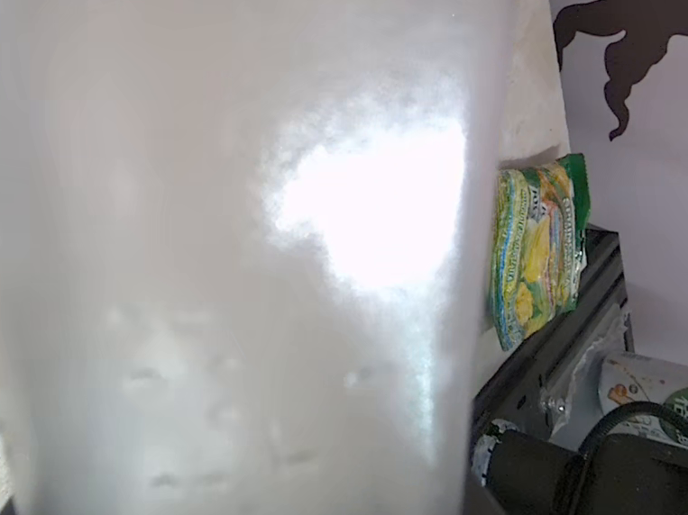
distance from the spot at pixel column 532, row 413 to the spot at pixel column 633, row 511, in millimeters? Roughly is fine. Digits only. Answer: 150
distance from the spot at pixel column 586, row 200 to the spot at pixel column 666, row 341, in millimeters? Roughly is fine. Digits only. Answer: 237
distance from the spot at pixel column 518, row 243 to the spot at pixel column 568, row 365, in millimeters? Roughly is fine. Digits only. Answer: 175
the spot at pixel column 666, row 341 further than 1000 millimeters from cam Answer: No
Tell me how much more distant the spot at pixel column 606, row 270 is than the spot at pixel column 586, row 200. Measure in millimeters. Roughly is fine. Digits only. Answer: 111
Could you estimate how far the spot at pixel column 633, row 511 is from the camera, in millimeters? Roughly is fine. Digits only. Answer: 432
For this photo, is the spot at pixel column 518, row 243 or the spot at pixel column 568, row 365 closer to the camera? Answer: spot at pixel column 518, row 243
